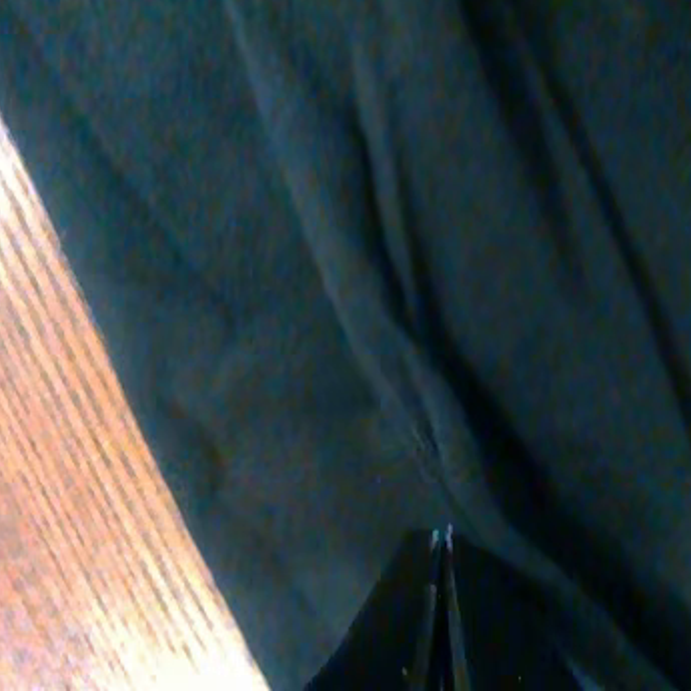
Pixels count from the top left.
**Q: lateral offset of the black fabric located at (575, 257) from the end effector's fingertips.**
Right by 2.2 centimetres

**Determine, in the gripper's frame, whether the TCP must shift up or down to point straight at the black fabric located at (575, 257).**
Up

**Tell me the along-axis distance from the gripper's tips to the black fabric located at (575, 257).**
~2.7 centimetres

